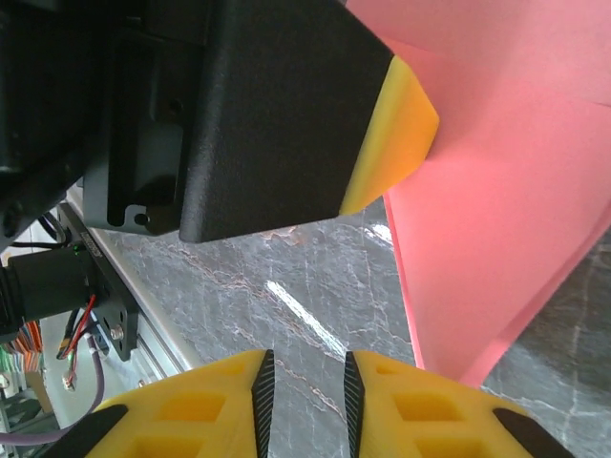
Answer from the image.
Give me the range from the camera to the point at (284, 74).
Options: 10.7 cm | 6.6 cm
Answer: 6.6 cm
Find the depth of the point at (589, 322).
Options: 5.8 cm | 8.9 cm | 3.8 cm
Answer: 8.9 cm
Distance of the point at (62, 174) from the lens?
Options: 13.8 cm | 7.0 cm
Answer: 7.0 cm
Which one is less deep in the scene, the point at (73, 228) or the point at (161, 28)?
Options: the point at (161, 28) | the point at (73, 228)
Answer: the point at (161, 28)
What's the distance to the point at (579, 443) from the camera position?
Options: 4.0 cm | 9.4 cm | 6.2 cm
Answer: 9.4 cm
